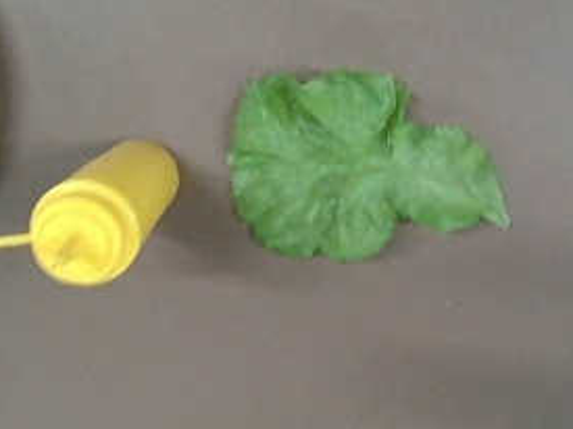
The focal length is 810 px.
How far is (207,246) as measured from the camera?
500 millimetres

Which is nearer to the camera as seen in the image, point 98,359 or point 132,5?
point 132,5

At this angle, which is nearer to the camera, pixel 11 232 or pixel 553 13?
pixel 553 13

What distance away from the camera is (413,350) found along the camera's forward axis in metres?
0.508

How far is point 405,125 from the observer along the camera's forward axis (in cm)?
46.9

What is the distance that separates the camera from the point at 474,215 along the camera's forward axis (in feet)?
1.542

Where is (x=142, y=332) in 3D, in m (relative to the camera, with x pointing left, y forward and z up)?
(0.091, 0.515, -0.075)

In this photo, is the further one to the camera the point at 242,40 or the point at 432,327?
the point at 432,327

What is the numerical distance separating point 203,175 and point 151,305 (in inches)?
3.53

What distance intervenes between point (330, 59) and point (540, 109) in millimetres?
128

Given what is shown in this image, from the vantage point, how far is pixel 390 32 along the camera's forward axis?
0.466 m

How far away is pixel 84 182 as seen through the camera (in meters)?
0.357

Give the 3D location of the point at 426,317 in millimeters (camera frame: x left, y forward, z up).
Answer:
(-88, 503, -65)

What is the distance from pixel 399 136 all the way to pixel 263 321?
14.4 centimetres

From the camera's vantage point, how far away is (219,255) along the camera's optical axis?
50.1 cm

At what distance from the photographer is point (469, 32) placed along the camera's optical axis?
1.521 ft

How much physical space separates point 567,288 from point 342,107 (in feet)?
0.599

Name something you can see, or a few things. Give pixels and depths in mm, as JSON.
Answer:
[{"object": "yellow squeeze bottle", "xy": [107, 209], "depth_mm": 349}, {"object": "ruffled green lettuce leaf", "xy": [359, 167], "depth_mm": 470}]
